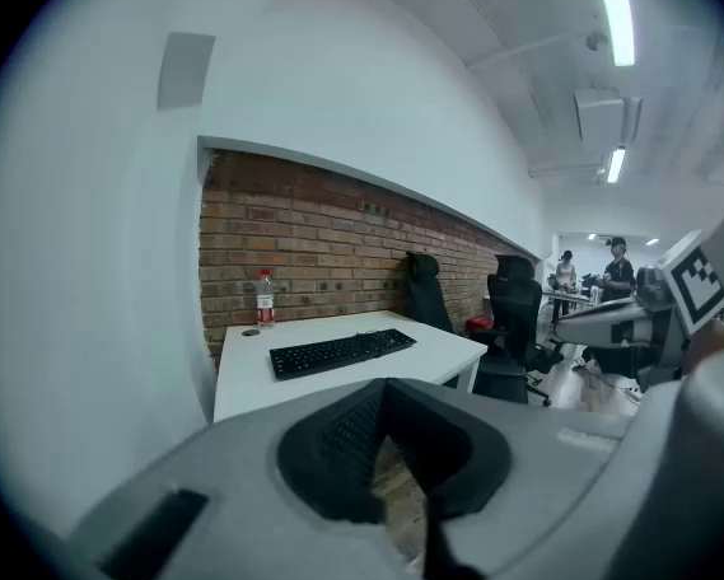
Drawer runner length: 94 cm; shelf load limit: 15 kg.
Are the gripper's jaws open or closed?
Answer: They look partly open.
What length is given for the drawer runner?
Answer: The drawer runner's length is given as 94 cm.
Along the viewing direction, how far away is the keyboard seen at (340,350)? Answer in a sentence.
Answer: The distance from the camera to the keyboard seen at (340,350) is 20.8 inches.
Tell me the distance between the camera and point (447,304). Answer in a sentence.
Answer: Judging by eye, point (447,304) is 56.9 inches from the camera.
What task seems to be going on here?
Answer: A gripper is being held near a white desk, perhaps to handle something on it, but it's not clear which task is under way.
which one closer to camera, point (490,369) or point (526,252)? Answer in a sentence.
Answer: Of point (490,369) and point (526,252), the lower depth value goes to point (490,369).
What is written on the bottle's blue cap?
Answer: The bottle's cap is red, not blue.
